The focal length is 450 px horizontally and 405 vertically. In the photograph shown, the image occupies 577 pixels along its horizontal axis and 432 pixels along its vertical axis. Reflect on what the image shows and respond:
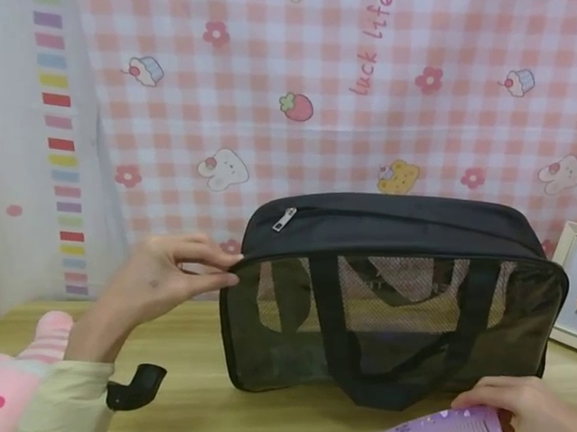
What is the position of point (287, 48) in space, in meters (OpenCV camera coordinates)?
(0.001, -0.244, 0.599)

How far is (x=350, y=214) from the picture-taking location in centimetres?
47.4

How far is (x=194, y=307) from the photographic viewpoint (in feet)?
2.510

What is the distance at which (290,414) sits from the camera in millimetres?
550

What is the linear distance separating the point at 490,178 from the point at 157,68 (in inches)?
19.71

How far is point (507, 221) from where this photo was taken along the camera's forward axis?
471 mm

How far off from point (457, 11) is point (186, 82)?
36.8cm

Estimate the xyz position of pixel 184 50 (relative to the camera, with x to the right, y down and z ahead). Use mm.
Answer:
(-130, -236, 610)

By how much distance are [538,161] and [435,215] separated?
0.956 feet

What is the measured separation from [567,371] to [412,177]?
0.386 meters

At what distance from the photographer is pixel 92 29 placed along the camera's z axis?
0.608m

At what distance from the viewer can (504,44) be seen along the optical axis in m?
0.578

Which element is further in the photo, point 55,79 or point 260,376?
point 55,79

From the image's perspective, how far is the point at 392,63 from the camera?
0.587 m

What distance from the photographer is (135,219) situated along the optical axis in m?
0.724

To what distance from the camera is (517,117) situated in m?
0.616

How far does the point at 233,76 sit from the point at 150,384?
0.422m

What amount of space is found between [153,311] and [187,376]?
0.735 feet

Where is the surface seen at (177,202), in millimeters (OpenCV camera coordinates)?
(-162, -22, 709)
